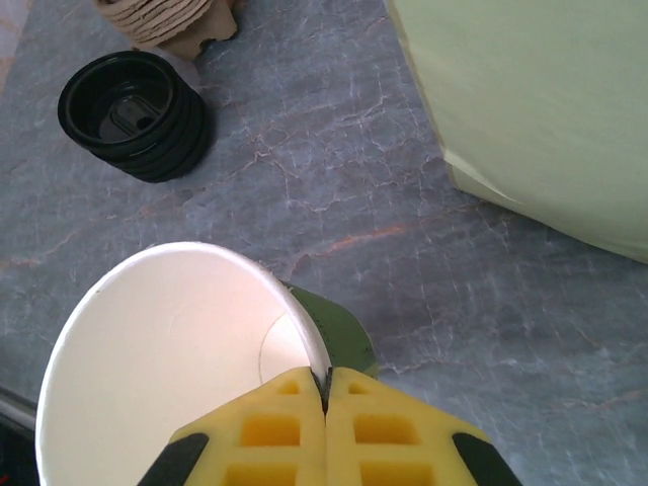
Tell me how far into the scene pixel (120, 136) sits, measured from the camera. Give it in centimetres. 30.4 centimetres.
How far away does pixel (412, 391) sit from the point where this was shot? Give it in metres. 0.228 metres.
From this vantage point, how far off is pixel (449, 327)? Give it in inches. 8.9 inches.
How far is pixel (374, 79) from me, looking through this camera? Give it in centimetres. 28.5 centimetres.
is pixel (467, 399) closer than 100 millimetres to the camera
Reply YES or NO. NO.
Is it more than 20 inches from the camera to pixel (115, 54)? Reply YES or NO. NO.
